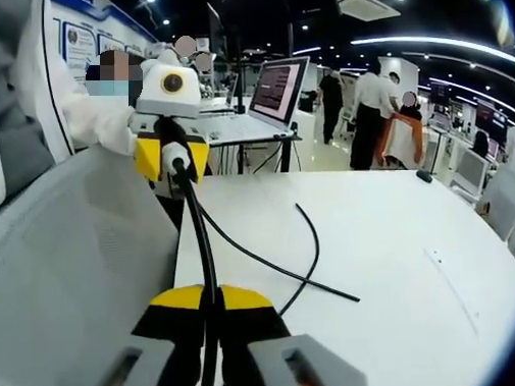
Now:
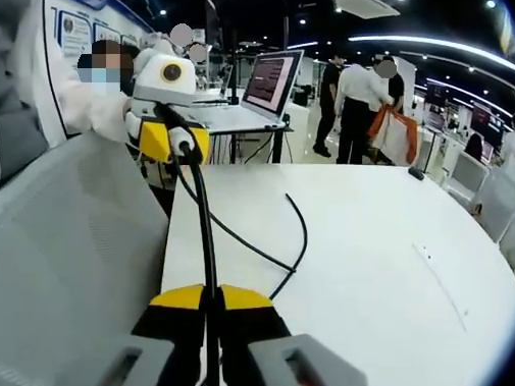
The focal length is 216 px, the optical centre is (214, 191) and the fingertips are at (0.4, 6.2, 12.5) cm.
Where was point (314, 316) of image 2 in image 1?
[326, 325]
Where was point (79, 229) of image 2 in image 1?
[87, 244]
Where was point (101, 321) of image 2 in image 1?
[110, 335]
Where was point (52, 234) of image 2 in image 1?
[60, 250]
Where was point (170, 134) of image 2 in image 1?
[164, 151]
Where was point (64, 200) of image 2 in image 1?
[71, 214]
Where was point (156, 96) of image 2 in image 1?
[158, 108]
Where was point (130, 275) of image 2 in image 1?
[140, 289]
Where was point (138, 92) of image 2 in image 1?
[139, 105]
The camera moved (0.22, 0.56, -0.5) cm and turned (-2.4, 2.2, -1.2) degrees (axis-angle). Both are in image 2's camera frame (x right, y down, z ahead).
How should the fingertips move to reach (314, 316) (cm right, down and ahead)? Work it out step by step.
Same point in image 1: (326, 325)
Lens distortion: too large to triangulate
Estimated depth ≈ 25.1 cm
Right of the camera ≈ 14.6 cm
Down from the camera ≈ 18.3 cm
From the fingertips = (right, down, depth) - fingertips = (14.6, 18.3, 25.1) - (0.4, 6.2, 12.5) = (14.2, 12.1, 12.6) cm
Between the fingers? no
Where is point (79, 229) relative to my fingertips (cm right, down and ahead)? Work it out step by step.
Same point in image 1: (87, 244)
Lens distortion: too large to triangulate
Estimated depth ≈ 24.8 cm
Right of the camera ≈ -18.5 cm
Down from the camera ≈ 5.2 cm
From the fingertips = (right, down, depth) - fingertips = (-18.5, 5.2, 24.8) - (0.4, 6.2, 12.5) = (-18.9, -1.0, 12.3) cm
Between the fingers? no
